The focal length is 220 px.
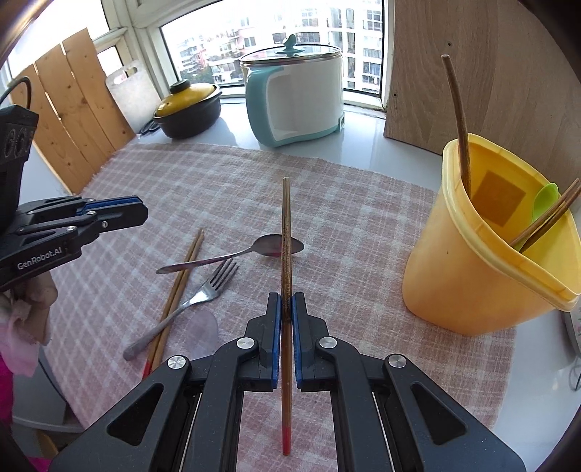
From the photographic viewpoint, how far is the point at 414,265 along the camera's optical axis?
6.67 inches

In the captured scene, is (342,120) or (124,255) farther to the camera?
(342,120)

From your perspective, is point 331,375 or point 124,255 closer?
point 331,375

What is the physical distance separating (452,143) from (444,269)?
3.42 inches

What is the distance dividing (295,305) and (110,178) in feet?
1.837

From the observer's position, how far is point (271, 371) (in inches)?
2.73

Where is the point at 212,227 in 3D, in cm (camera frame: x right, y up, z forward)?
(-9.4, 1.8, 27.3)

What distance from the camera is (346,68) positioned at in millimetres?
378

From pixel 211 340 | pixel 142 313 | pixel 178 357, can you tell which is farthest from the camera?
pixel 142 313

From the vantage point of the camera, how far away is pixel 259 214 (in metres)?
0.274

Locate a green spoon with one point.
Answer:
(545,200)

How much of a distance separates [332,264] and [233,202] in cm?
15.5

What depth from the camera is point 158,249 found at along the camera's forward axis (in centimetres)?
26.7

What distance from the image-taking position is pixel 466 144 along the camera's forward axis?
0.071 m

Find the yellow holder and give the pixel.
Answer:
(508, 254)

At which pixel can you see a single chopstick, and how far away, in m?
(285, 232), 0.139 m

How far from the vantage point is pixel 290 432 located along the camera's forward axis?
0.337ft

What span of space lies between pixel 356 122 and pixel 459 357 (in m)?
0.418

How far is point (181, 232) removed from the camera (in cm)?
27.6

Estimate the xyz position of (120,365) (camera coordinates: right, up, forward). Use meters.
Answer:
(-0.202, -0.150, 0.184)
